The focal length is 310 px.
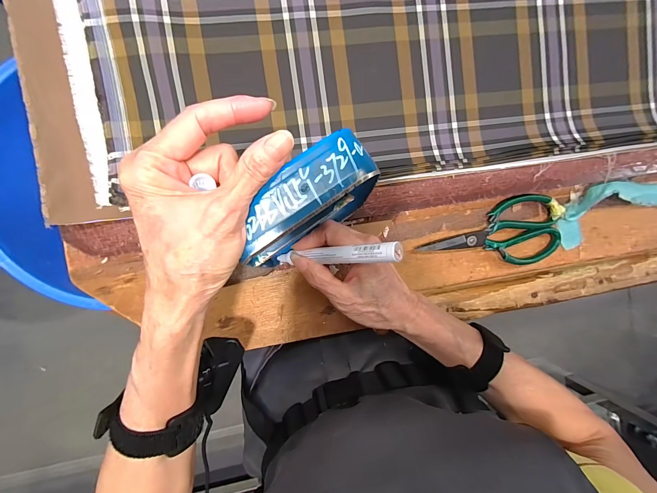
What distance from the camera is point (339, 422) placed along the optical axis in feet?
0.83

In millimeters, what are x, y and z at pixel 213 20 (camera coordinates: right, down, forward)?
(-108, -212, 290)

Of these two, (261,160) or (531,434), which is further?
(531,434)

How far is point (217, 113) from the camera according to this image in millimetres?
168

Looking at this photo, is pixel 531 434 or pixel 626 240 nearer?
pixel 531 434

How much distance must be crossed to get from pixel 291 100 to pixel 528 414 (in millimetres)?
370

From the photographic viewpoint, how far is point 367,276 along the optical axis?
26.0 centimetres

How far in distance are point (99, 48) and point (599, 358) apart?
1862 mm

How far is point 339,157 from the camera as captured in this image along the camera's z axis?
18.8 centimetres

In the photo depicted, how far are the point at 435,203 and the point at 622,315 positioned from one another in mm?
1512

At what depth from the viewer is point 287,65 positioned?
301 millimetres

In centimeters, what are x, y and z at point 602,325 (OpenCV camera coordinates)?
(118.7, 34.1, 133.3)

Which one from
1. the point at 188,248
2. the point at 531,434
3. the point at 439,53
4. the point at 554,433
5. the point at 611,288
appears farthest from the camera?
the point at 611,288

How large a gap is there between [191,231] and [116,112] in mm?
207

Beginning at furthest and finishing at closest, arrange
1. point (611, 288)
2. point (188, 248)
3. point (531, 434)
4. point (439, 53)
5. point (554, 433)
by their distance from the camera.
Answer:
point (611, 288) > point (439, 53) > point (554, 433) > point (531, 434) > point (188, 248)

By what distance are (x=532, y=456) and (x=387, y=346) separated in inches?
7.23

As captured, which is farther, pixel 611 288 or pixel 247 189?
pixel 611 288

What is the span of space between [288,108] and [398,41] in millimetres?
132

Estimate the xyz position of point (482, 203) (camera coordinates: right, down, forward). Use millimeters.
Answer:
(184, -51, 370)

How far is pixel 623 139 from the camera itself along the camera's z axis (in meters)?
0.35

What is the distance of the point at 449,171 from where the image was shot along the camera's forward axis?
33.1cm

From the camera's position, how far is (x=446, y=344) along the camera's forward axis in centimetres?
28.5

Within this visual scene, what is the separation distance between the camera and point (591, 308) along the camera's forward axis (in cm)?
133.0
